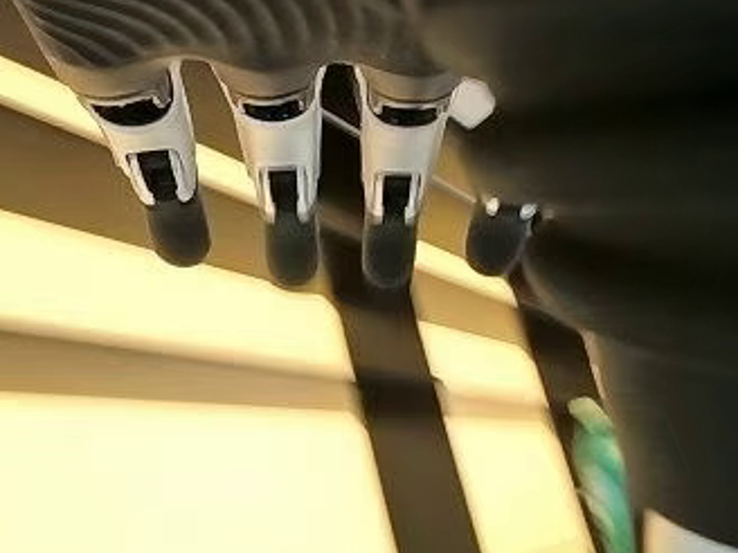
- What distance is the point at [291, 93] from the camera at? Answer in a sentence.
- It's 0.143 m away.
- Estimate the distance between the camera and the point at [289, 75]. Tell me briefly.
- Approximately 0.111 m.
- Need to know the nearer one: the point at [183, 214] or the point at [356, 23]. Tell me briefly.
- Going with the point at [356, 23].
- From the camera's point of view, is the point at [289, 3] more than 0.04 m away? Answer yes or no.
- yes
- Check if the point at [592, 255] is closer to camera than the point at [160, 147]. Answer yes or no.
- yes
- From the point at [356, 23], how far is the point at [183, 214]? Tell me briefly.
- Roughly 0.084 m.
